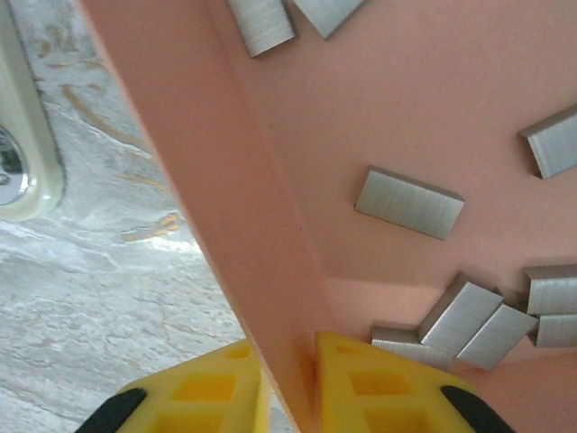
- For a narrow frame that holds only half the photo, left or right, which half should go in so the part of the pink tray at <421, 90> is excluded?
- Left
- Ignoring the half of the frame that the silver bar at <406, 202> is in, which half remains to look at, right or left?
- Left
